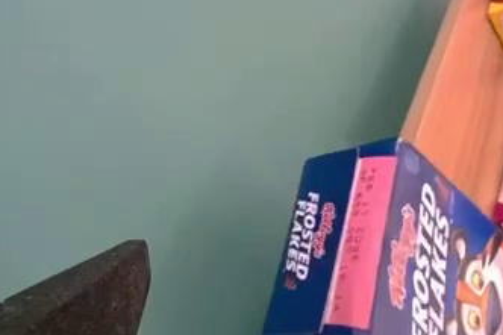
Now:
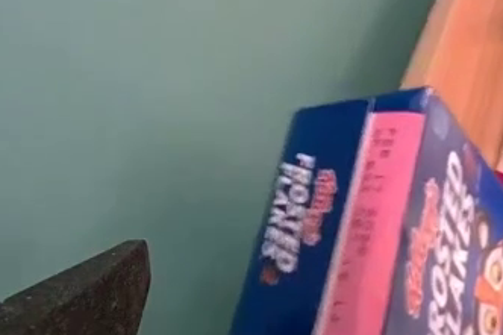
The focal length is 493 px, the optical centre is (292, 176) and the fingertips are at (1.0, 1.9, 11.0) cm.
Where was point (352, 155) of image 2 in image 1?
[347, 191]
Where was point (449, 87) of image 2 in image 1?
[441, 131]
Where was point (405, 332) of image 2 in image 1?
[391, 318]
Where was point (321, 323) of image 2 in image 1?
[327, 312]
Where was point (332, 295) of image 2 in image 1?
[334, 291]
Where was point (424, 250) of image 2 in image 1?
[405, 258]
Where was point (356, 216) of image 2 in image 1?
[349, 233]
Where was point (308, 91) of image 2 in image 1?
[324, 141]
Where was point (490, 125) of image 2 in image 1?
[488, 161]
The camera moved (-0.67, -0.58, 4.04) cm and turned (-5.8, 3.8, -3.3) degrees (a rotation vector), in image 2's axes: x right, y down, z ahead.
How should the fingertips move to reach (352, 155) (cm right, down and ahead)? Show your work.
In image 1: (347, 191)
Lens distortion: small
Without the rotation = (347, 191) rotated by (5.8, -3.8, 3.3) degrees = (315, 143)
Parallax in x = 315 - 352 = -37 px
Pixels from centre = 315 - 292 = 23 px
Depth = (focal length * move right - pixels from centre * move ahead) / parallax = (493 * (-0.67) - 23 * 4.04) / (-37) = (-330.31 - 92.92) / (-37) = -423.23 / (-37) = 11.4 cm
Right of the camera = (x - centre x) * depth / focal length = (352 - 292) * 11.4 / 493 = 1.4 cm
Down from the camera = (y - centre y) * depth / focal length = (155 - 176) * 11.4 / 493 = -0.5 cm
From the fingertips = (right, down, depth) - fingertips = (1.4, -0.5, 11.4) - (1.0, 1.9, 11.0) = (0.4, -2.4, 0.4) cm
Between the fingers? no
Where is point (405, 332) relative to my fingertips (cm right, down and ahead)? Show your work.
In image 1: (391, 318)
Lens distortion: small
Without the rotation = (391, 318) rotated by (5.8, -3.8, 3.3) degrees = (349, 268)
Parallax in y = 268 - 332 = -64 px
Pixels from centre = 268 - 176 = 92 px
Depth = (focal length * move down - pixels from centre * move ahead) / parallax = (493 * (-0.58) - 92 * 4.04) / (-64) = (-285.94 - 371.68) / (-64) = -657.62 / (-64) = 10.3 cm
Right of the camera = (x - centre x) * depth / focal length = (405 - 292) * 10.3 / 493 = 2.4 cm
Down from the camera = (y - centre y) * depth / focal length = (332 - 176) * 10.3 / 493 = 3.3 cm
From the fingertips = (right, down, depth) - fingertips = (2.4, 3.3, 10.3) - (1.0, 1.9, 11.0) = (1.4, 1.4, -0.7) cm
Between the fingers? maybe
